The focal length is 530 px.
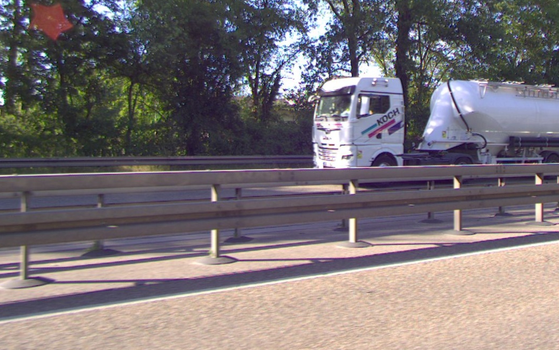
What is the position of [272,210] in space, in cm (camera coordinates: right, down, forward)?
(-8, 40, 634)

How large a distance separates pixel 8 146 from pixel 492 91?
60.3ft

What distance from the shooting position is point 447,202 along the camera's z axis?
25.2 ft

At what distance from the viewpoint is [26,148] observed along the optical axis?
20474 mm

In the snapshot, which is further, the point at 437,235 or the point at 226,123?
the point at 226,123

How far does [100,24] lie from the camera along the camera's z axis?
81.5ft

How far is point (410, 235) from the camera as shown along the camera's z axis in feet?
25.3

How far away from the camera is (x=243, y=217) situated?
620 cm

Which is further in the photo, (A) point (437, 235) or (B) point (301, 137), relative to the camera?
(B) point (301, 137)

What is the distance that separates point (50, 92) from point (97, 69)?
106 inches

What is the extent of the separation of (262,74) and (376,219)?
20004 millimetres

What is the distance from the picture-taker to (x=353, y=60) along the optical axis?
1233 inches

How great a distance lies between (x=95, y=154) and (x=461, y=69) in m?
22.0

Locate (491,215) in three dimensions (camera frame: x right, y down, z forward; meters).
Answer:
(4.12, 0.75, 10.03)

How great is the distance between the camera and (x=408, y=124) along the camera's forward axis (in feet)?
57.7

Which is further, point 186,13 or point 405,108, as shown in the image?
point 186,13

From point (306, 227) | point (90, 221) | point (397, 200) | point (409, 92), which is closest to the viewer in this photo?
point (90, 221)

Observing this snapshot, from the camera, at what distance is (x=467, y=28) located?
25710 millimetres

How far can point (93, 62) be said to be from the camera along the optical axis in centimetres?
2626

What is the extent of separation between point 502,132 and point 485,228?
13569 mm

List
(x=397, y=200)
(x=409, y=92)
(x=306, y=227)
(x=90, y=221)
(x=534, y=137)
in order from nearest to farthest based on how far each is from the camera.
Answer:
(x=90, y=221)
(x=397, y=200)
(x=306, y=227)
(x=409, y=92)
(x=534, y=137)

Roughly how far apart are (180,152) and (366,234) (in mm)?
17605

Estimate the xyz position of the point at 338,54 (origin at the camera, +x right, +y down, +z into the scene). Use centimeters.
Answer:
(316, -612, 2730)
